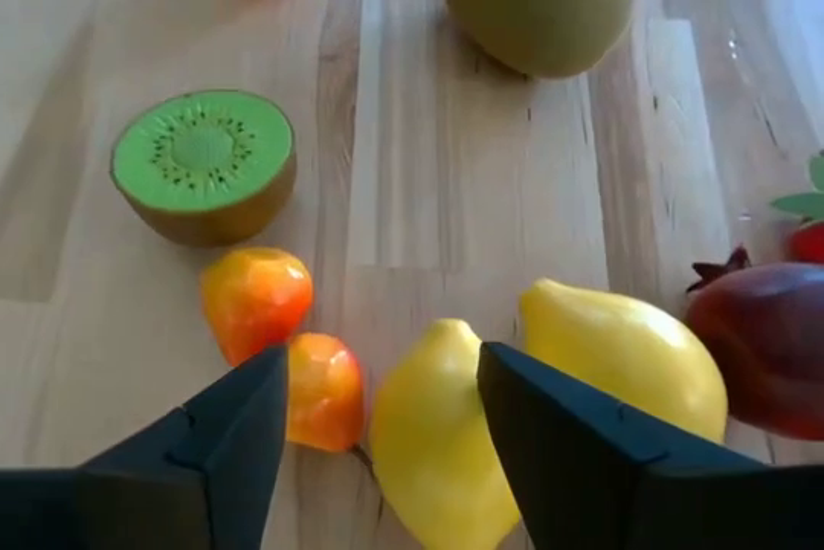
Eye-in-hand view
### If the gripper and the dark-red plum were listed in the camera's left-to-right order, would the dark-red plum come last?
yes

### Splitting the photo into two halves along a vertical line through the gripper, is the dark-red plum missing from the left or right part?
left

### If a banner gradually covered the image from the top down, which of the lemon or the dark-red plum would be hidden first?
the dark-red plum

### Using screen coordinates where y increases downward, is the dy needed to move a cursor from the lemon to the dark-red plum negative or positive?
negative

